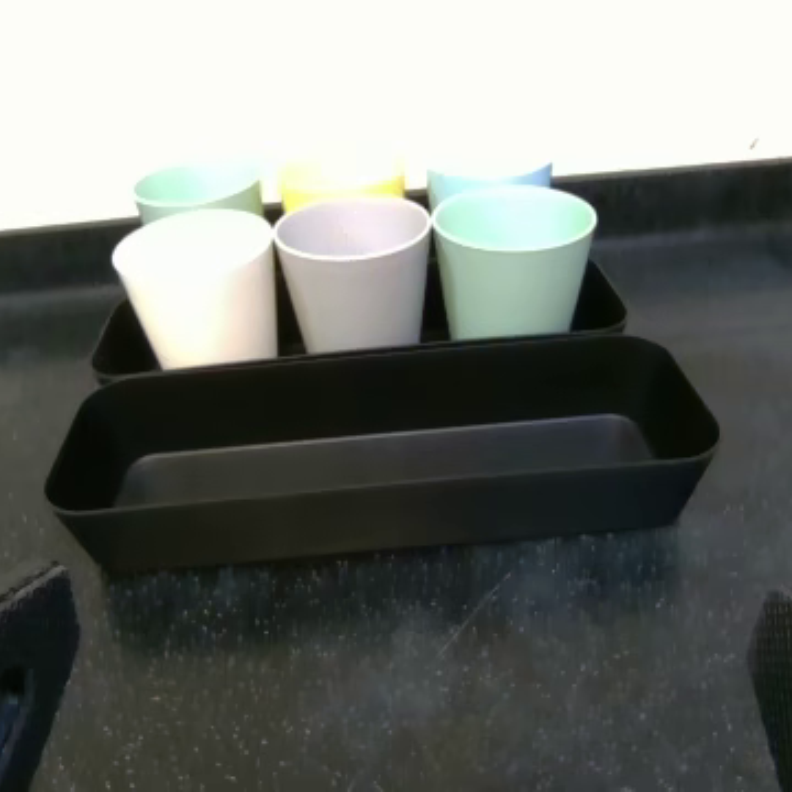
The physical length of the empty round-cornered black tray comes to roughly 270mm.
